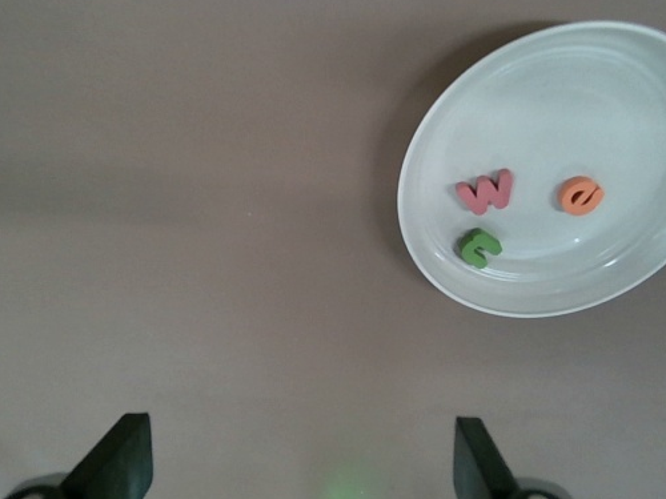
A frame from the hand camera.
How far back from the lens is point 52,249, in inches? About 14.5 in.
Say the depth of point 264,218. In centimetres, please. About 35.3 cm.
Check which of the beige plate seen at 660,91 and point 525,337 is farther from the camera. Point 525,337.
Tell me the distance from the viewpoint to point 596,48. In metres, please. About 0.276 m.
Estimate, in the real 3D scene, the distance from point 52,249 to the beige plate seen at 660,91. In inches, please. About 16.0 in.
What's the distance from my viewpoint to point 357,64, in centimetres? About 29.5 cm.
